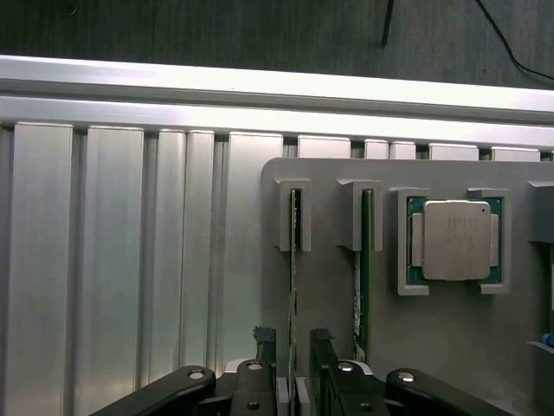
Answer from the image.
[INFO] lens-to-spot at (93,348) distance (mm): 191
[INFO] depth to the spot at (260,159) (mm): 196
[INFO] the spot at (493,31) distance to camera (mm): 1111
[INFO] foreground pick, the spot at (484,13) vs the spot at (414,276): spot at (414,276)
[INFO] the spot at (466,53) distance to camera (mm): 1101
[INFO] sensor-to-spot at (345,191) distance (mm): 183
